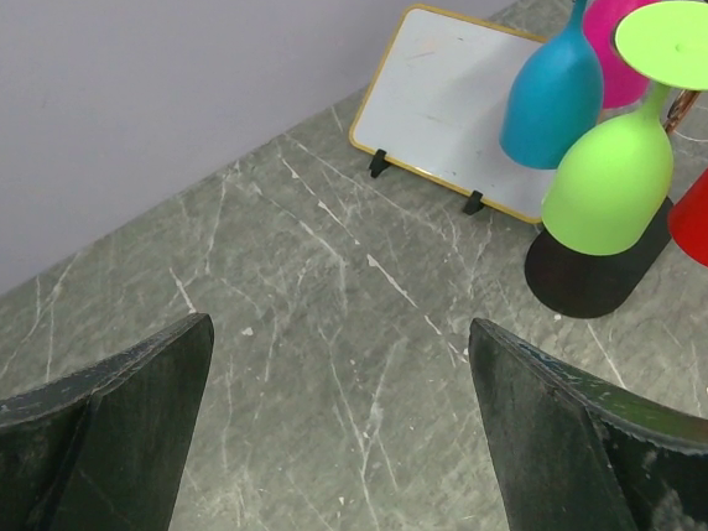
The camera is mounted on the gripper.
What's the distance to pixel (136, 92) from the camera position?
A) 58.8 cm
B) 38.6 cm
A
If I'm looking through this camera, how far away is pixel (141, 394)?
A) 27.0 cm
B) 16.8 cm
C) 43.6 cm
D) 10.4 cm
D
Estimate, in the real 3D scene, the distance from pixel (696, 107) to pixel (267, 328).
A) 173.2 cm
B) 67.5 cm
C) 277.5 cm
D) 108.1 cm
B
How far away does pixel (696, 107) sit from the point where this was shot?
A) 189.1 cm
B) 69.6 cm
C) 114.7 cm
B
